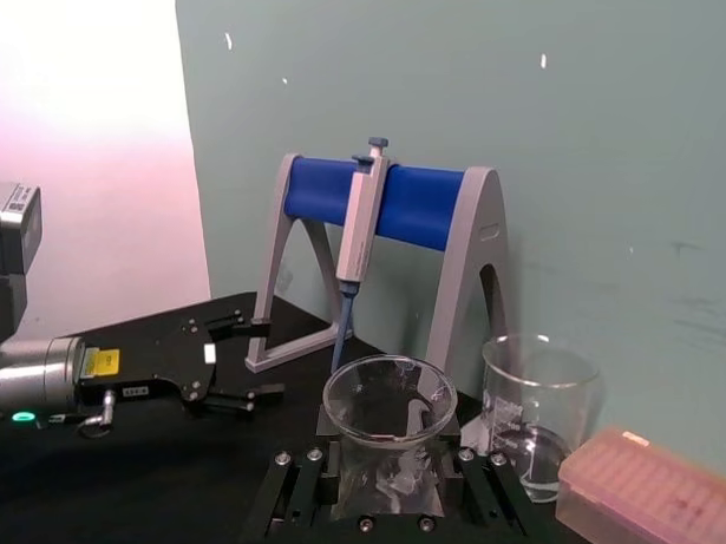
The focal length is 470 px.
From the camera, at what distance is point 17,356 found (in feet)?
1.063

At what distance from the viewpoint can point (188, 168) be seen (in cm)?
102.8

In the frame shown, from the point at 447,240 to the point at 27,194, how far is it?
28.6 cm

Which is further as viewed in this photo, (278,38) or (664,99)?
(278,38)

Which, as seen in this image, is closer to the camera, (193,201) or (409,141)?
(409,141)

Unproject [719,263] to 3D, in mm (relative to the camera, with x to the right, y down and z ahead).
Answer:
(258, -6, 332)

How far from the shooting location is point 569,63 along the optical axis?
0.382 meters

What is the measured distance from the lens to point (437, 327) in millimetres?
386

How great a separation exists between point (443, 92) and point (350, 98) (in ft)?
0.517

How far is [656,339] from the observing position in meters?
0.377

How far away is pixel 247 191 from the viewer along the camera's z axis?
0.877 meters

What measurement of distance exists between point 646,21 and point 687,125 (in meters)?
0.082

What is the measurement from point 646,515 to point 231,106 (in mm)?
833

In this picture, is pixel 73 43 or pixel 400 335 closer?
pixel 400 335

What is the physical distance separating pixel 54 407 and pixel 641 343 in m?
0.459

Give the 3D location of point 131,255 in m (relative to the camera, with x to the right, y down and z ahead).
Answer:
(-0.501, -0.036, 1.005)

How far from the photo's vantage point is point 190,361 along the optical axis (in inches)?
14.41

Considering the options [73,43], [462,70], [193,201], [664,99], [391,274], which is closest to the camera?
[664,99]

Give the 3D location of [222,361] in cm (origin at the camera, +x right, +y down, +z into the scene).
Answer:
(-19.1, 12.2, 63.1)

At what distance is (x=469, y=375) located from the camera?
21.42 inches

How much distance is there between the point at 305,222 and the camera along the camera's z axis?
611mm

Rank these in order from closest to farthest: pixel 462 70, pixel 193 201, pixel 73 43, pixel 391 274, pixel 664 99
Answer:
pixel 664 99, pixel 462 70, pixel 391 274, pixel 73 43, pixel 193 201
